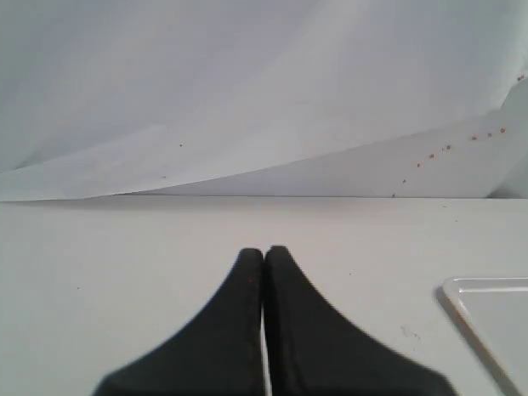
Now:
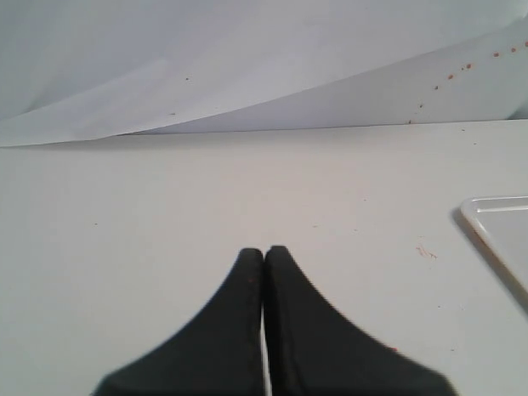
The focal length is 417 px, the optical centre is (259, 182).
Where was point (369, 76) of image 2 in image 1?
[356, 151]
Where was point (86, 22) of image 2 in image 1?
[91, 89]
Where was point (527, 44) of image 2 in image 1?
[502, 130]
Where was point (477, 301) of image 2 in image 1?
[459, 386]
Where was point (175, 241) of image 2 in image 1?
[161, 309]
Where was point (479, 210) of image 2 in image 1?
[461, 290]
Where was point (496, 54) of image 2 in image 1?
[474, 138]
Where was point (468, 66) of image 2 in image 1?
[448, 147]
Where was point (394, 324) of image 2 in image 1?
out of view
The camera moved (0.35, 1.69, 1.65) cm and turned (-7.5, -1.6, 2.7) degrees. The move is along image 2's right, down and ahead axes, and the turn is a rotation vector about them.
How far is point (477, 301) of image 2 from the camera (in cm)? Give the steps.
In image 1: (459, 386)
Lens distortion: small
Without the rotation = (459, 386) rotated by (7.5, 1.6, -2.7) degrees = (471, 315)
Parallax in y = 315 - 301 = 14 px
Pixels from centre = 315 - 182 = 133 px
Depth = (focal length * move down - pixels from centre * move ahead) / parallax = (417 * 1.69 - 133 * 1.65) / 14 = (704.73 - 219.45) / 14 = 485.28 / 14 = 34.7 cm
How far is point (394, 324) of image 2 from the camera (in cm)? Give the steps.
In image 1: out of view, so can't triangulate
Depth: about 33.8 cm
